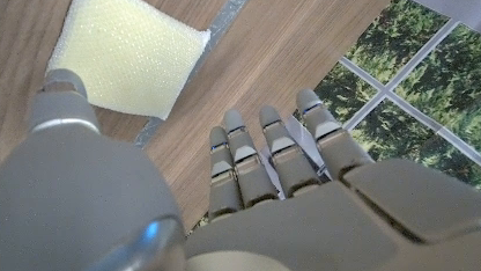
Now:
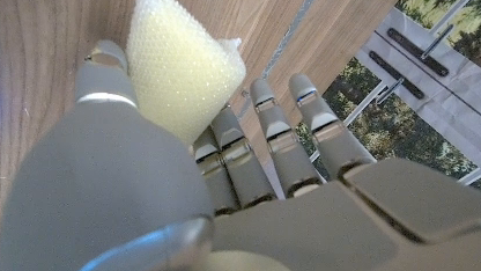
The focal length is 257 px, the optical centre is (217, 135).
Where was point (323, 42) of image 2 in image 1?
[209, 140]
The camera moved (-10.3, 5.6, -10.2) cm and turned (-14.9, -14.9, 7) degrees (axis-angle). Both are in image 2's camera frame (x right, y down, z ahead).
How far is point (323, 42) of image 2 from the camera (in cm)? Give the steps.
Same point in image 1: (209, 140)
Lens distortion: small, but non-square pixels can throw off triangulation
Estimated depth ≈ 42.5 cm
